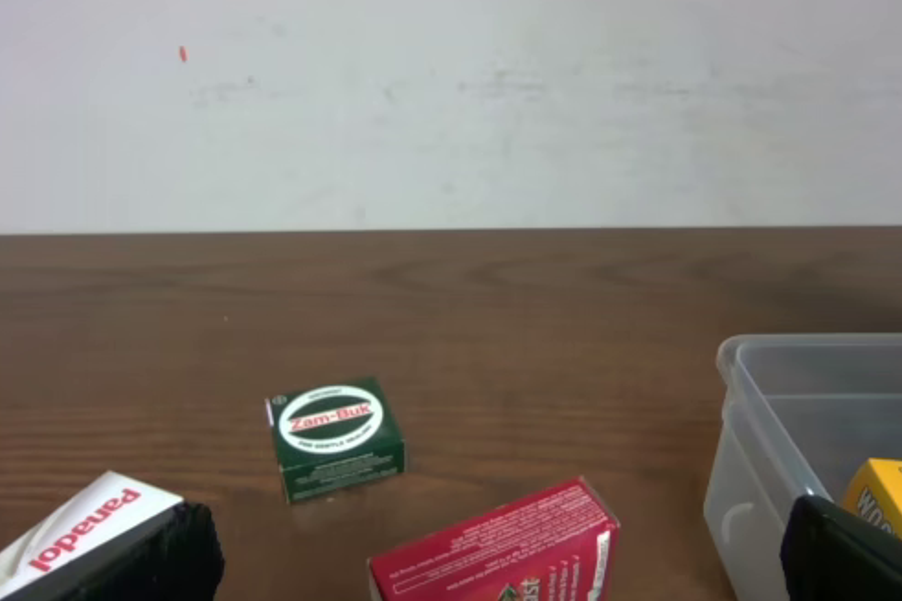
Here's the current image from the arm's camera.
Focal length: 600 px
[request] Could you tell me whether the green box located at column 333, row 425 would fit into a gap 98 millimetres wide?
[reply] yes
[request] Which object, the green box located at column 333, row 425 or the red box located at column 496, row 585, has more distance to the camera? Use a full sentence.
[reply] Out of the green box located at column 333, row 425 and the red box located at column 496, row 585, the one further from the camera is the green box.
